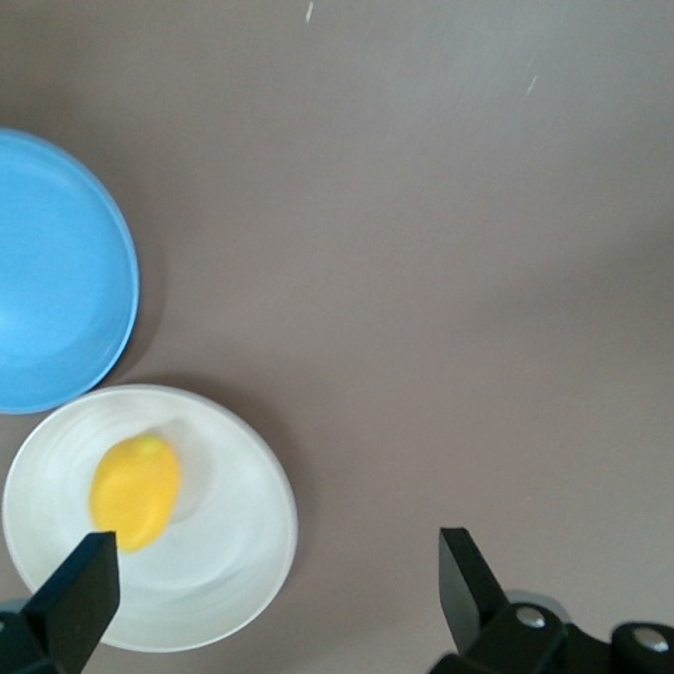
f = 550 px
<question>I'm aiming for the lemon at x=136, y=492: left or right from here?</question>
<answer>Easy: left.</answer>
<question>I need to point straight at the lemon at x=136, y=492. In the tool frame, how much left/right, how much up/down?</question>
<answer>You'd move 110 mm left and 69 mm down.</answer>
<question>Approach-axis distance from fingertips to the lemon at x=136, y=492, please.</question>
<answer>205 mm more.</answer>
